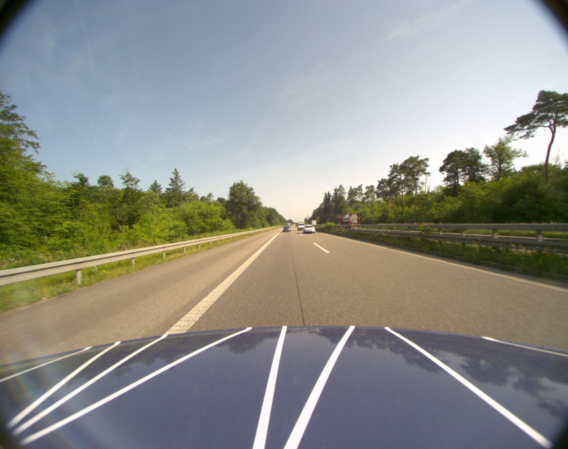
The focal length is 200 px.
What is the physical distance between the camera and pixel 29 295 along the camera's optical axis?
16.3ft

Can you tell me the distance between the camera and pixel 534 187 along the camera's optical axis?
2758 centimetres

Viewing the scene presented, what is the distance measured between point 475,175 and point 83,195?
289 ft

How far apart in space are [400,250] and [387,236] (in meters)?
3.56

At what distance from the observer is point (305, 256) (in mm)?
10250

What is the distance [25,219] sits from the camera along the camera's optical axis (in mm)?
17251

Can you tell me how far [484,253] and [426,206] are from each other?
55.6 metres

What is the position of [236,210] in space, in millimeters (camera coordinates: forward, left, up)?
(65950, 16197, 5503)

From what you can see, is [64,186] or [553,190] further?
[64,186]

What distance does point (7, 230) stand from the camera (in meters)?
18.2

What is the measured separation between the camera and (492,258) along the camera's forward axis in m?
6.73

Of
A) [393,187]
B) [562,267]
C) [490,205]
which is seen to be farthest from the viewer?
[393,187]

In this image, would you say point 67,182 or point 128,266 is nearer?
point 128,266

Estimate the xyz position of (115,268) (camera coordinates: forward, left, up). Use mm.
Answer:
(7858, 6681, -1622)

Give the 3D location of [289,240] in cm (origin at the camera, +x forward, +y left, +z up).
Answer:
(2046, -41, -141)

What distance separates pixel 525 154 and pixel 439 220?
24090 millimetres

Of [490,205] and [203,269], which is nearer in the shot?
[203,269]

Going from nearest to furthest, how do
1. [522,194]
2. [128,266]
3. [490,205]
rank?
1. [128,266]
2. [522,194]
3. [490,205]

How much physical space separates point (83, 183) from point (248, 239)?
36537 millimetres

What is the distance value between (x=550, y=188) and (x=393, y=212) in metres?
45.6

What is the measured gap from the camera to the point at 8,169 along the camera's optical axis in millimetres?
18302

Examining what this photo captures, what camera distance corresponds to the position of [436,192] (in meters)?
66.7

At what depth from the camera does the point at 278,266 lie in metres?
8.09
